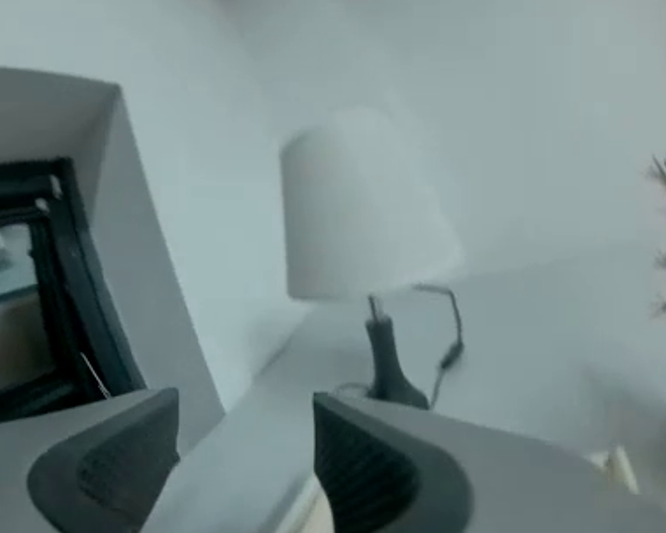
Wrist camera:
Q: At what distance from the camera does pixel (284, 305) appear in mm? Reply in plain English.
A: Roughly 667 millimeters.
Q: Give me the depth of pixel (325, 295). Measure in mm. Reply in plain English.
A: Close to 252 millimeters.
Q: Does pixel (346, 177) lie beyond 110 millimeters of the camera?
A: yes
